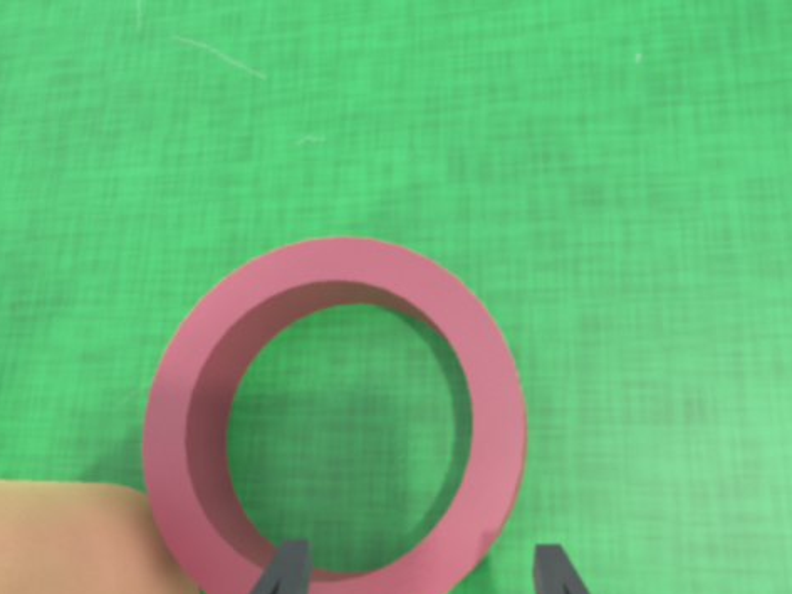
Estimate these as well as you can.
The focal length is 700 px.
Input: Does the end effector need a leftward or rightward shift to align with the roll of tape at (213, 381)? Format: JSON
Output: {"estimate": "left"}
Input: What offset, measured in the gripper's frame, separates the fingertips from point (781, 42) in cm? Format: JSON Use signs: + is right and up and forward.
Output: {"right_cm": 10.3, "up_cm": 6.8, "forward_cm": 13.2}
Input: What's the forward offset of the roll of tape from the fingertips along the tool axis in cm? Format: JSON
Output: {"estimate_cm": 7.3}
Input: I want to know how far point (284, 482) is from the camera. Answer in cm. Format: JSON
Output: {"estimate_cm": 19.9}
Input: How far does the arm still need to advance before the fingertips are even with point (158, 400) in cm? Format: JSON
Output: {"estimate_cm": 6.3}
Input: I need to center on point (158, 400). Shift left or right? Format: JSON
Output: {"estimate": "left"}
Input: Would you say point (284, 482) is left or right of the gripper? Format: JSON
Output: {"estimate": "left"}
